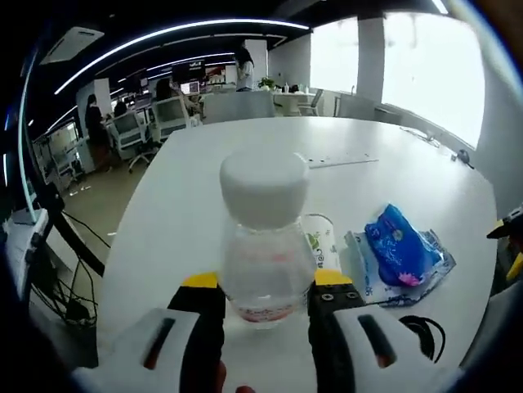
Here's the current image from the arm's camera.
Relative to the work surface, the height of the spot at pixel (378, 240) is 2.3 cm.
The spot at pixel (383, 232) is 2.9 cm above the work surface.
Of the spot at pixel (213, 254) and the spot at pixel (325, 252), the spot at pixel (213, 254) is lower.
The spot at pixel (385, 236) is 2.7 cm above the work surface.
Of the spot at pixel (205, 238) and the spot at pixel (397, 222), the spot at pixel (205, 238) is lower.
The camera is 20.1 cm above the work surface.
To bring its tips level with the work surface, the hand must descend 8.6 cm.
